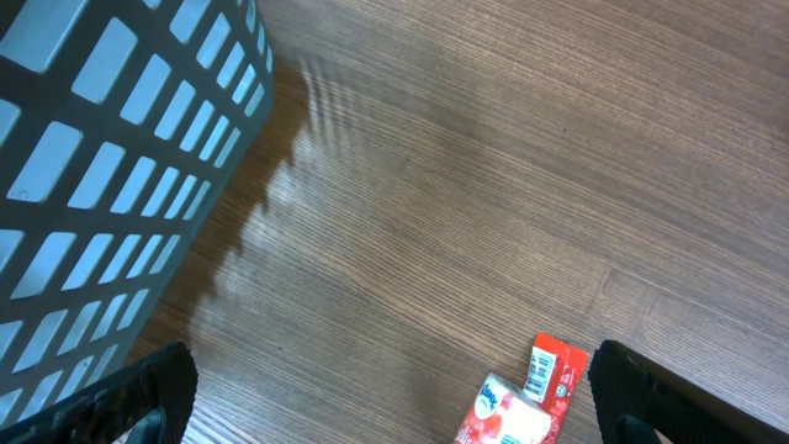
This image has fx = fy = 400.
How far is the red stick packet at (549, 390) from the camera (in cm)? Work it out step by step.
Physical size ≈ 3.1 cm
Opposite edges: (527, 382), (570, 399)
Size in the image = √((570 − 527)² + (399 − 382)²) = 46 px
Distance from the camera = focal length × physical size ÷ size in the image = 400 × 3.1 ÷ 46 = 27.0 cm
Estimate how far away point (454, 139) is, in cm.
29.3
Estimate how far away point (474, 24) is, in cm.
30.2
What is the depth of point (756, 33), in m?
0.30
